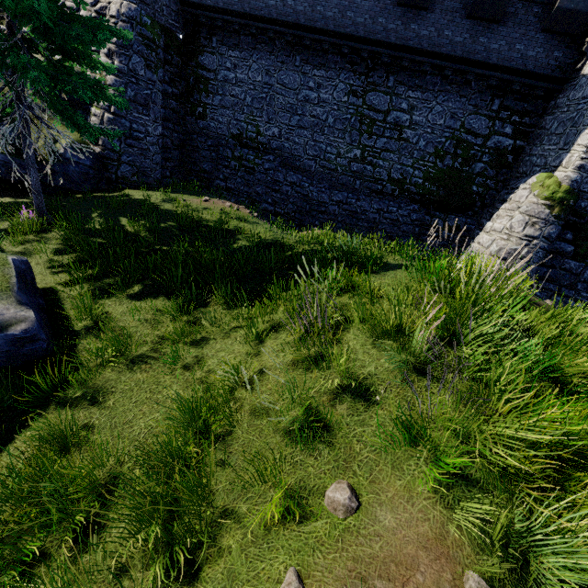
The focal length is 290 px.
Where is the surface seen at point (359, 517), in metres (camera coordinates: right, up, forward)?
(0.68, -2.33, 3.06)

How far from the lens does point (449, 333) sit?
4.38 metres

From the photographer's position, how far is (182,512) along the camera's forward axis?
11.7 feet

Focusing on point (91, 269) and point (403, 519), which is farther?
point (91, 269)

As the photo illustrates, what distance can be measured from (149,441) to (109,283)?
5014 millimetres

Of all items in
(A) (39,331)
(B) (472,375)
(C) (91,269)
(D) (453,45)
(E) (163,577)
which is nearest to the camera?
(E) (163,577)

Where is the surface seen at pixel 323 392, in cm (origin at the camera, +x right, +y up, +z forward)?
(43, -143, 427)

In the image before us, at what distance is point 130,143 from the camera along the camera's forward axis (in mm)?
14648

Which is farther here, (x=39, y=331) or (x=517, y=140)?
(x=517, y=140)

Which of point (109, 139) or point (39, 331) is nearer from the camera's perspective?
point (39, 331)

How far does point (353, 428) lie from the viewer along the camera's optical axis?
3822 millimetres

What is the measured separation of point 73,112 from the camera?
9180 millimetres

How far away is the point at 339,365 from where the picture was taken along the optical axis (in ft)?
13.8

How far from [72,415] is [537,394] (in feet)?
21.1

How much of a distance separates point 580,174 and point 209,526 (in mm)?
15690

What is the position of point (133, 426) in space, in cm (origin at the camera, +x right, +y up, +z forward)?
(-253, -209, 463)

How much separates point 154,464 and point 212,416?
0.97m

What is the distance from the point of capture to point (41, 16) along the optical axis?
6.75 meters

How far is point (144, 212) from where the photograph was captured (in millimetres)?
11445

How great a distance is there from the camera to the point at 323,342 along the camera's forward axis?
4.59 meters

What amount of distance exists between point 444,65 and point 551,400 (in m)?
15.7

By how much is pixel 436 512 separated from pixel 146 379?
484cm

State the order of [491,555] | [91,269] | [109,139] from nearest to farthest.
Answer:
[491,555] < [91,269] < [109,139]
